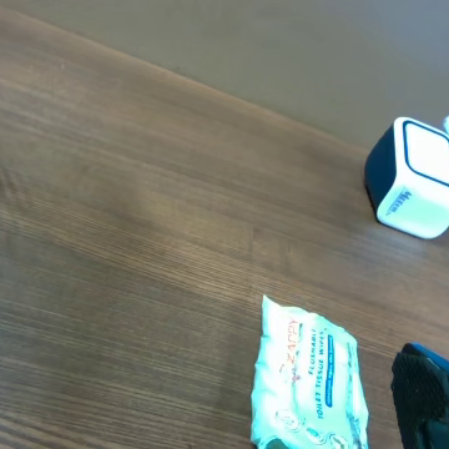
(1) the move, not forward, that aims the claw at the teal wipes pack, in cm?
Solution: 7.3 to the right; 12.8 down
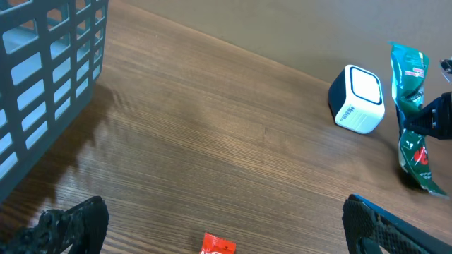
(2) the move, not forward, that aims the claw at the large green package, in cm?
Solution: 30.0 to the right; 0.5 up
